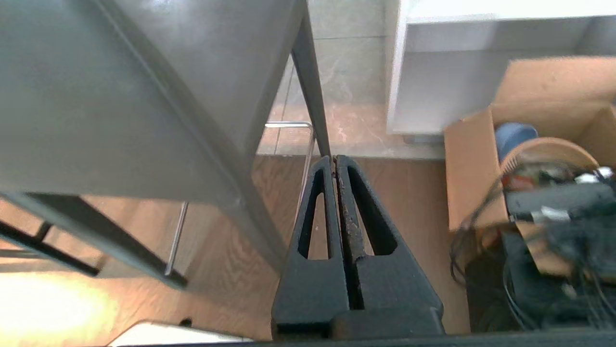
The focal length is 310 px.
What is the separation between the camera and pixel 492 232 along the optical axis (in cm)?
64.5

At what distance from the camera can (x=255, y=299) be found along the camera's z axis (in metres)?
0.822

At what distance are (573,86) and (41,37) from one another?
0.897m

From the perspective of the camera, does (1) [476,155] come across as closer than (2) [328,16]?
Yes

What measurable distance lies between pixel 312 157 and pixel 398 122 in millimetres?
295

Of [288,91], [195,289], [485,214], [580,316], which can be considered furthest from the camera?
[288,91]

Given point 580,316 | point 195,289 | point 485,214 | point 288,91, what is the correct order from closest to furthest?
point 580,316 < point 485,214 < point 195,289 < point 288,91

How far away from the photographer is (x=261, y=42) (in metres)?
0.422

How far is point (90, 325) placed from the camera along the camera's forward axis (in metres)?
0.856

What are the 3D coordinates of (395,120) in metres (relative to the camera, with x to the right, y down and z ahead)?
(0.244, -0.157, 0.894)

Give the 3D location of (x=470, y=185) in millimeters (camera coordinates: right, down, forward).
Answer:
(355, 22, 688)

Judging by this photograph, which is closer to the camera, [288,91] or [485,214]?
[485,214]

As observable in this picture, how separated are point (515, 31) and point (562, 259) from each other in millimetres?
750

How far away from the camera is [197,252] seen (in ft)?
2.996

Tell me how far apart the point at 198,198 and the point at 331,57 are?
1077mm

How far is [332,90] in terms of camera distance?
3.835 feet

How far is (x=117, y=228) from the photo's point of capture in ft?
2.010

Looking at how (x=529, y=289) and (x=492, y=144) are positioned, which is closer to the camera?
(x=529, y=289)

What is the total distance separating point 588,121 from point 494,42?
37.4cm

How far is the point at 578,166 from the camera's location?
69.1 centimetres

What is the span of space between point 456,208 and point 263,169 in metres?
0.592

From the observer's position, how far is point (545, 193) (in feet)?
2.060

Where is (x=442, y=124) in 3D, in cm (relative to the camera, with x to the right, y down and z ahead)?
(36.7, -14.2, 86.2)
